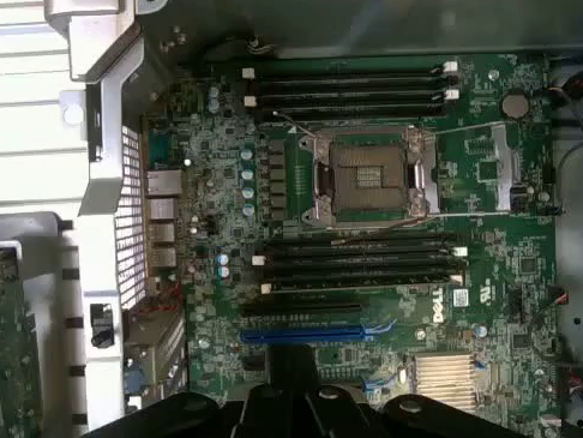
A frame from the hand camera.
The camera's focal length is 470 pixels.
Need the farther of the green motherboard located at (x=494, y=268) and the gpu located at (x=4, y=358) from the camera. The green motherboard is further away.
Tell me how far into the scene the processor socket located at (x=368, y=177) sits, measured from the camera. Roughly is fine. Around 36 cm.
How far is the surface at (x=437, y=227) from the gpu located at (x=4, y=358)? Roughly is fine. About 32 cm apart.
Less than 30 cm from the camera: is that where the surface at (x=323, y=64) is? Nope
Please estimate how far the processor socket located at (x=368, y=177) lies from the green motherboard located at (x=494, y=268). Roughly is fine. It's about 12 cm.
Distance of the surface at (x=553, y=340) relative to the surface at (x=541, y=77)? Roughly is fine. 20 cm
distance camera the surface at (x=582, y=53)
Roughly is fine. That's 37 cm.
